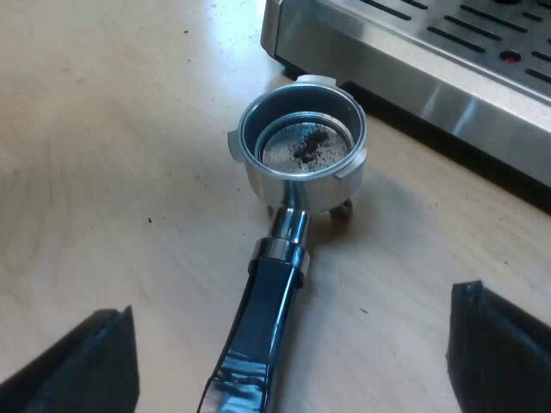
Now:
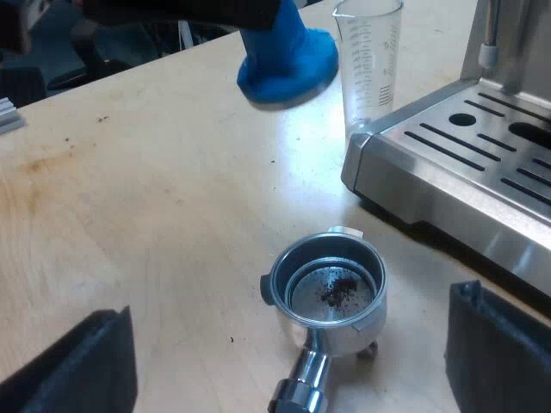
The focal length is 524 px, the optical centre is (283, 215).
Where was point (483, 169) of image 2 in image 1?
[409, 17]
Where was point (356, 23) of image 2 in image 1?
out of view
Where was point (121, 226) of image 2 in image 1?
[16, 111]
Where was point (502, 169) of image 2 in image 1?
[428, 17]
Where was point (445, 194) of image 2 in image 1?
[370, 47]
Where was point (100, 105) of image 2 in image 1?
out of view
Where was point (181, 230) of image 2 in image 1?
[85, 111]
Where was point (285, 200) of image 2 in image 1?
[201, 72]
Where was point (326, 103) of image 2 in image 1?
out of view
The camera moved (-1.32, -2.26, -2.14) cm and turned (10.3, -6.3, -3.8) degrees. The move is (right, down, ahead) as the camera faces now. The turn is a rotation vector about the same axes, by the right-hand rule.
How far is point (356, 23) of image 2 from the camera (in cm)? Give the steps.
In image 1: out of view, so can't triangulate
Depth ≈ 40.0 cm
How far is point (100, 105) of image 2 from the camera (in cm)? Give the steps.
In image 1: out of view, so can't triangulate
Depth ≈ 58.6 cm
